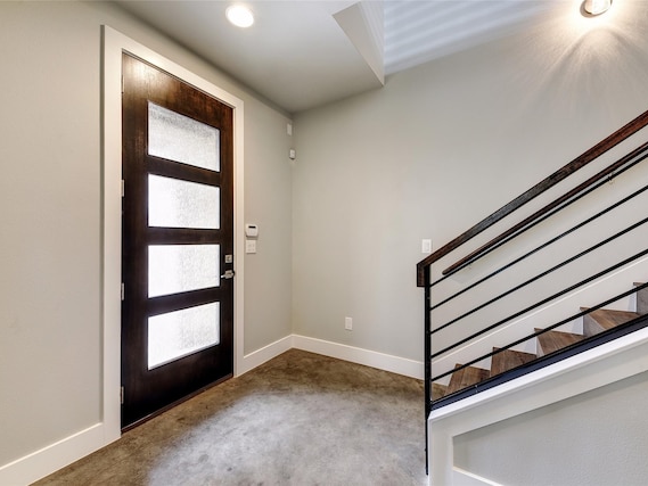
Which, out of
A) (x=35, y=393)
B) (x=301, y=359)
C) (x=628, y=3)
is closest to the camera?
(x=35, y=393)

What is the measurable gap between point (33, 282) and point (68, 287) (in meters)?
0.14

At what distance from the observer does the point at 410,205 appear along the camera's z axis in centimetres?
243

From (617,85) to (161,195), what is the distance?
123 inches

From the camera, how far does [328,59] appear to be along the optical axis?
7.18 ft

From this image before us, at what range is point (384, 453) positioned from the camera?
5.14 ft

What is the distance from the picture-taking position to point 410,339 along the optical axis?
96.1 inches

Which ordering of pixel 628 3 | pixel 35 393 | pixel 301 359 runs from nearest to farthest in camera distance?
pixel 35 393
pixel 628 3
pixel 301 359

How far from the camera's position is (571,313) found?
1834 millimetres

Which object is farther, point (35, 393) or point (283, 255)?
point (283, 255)

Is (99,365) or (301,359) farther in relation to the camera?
(301,359)

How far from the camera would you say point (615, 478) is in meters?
0.98

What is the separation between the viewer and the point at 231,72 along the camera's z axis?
2.37m

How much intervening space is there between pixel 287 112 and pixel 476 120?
1899mm

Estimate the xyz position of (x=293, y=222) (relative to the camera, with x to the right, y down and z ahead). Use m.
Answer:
(-0.35, -0.23, 3.11)

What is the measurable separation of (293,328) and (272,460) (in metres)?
1.62

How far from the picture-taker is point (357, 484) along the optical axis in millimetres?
1370

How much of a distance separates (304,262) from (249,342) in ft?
3.23

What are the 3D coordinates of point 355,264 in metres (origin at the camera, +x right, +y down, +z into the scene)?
(0.32, 0.22, 2.73)

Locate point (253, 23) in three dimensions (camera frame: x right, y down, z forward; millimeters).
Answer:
(-470, -1471, 1829)

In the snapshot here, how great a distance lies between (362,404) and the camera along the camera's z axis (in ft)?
6.68

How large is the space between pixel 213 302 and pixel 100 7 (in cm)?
204

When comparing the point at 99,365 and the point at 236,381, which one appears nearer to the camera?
the point at 99,365
